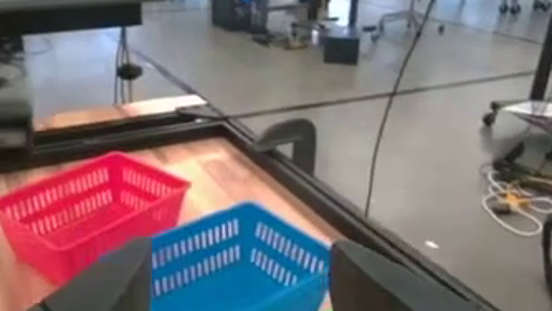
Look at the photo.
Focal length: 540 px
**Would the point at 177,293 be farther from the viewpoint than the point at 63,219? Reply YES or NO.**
NO

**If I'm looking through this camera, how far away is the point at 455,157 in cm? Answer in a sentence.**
It's roughly 285 centimetres from the lens.

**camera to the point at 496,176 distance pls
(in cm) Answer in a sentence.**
It's 267 centimetres away.

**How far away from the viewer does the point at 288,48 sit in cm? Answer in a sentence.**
I'd say 466 centimetres.

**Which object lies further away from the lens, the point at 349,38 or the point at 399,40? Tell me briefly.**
The point at 399,40, by depth.

